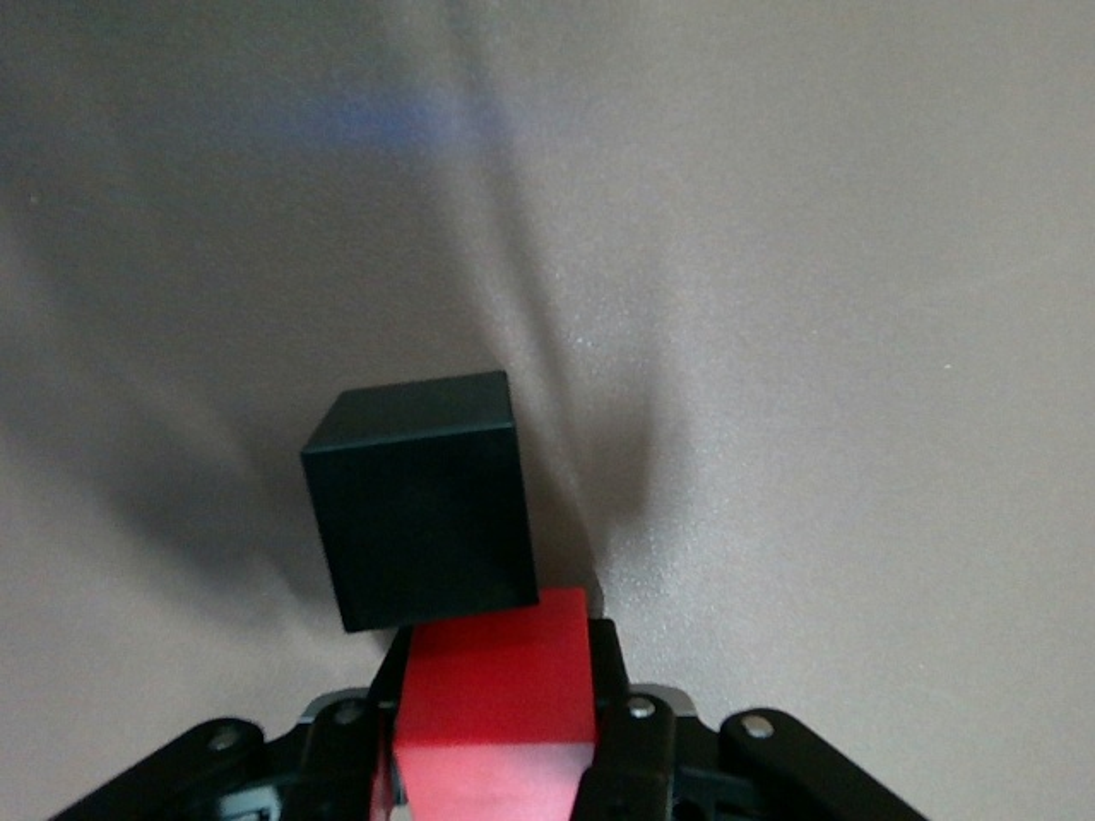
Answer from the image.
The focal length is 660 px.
Operator: How wide is the black cube where the fingers would close on it?
Robot: 3.4 centimetres
Operator: How far back from the lens is the black cube?
Robot: 10.7 centimetres
